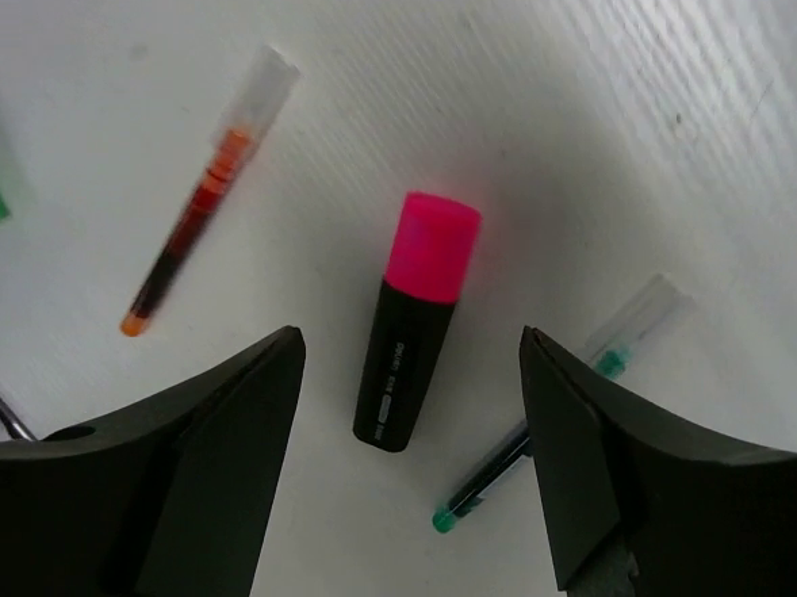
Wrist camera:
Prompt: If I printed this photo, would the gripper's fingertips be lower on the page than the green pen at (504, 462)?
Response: No.

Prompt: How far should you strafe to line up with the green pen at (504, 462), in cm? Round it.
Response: To be in line with the green pen at (504, 462), the fingertips should slide 3 centimetres to the right.

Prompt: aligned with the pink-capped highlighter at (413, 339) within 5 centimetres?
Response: yes

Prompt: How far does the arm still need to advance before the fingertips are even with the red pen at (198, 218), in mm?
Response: The remaining forward travel before the fingers are even with the red pen at (198, 218) is 64 millimetres.

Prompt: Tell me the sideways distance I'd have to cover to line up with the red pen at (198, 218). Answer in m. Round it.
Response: The sideways correction needed to align the end effector with the red pen at (198, 218) is 0.08 metres to the left.

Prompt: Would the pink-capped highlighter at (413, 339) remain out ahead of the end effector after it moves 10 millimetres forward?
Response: yes

